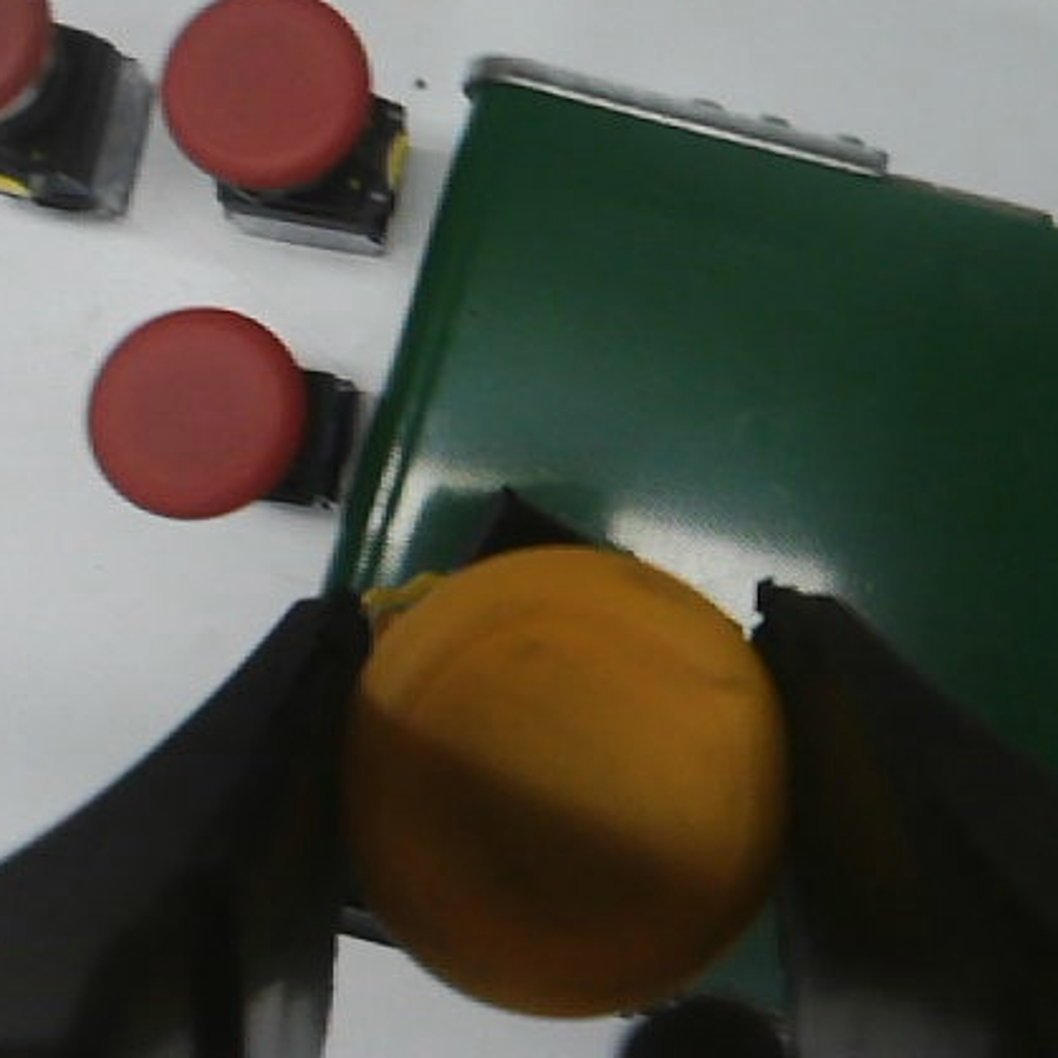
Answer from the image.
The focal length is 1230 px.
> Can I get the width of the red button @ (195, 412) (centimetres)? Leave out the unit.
3.8
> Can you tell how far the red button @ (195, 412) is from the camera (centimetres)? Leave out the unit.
21.9
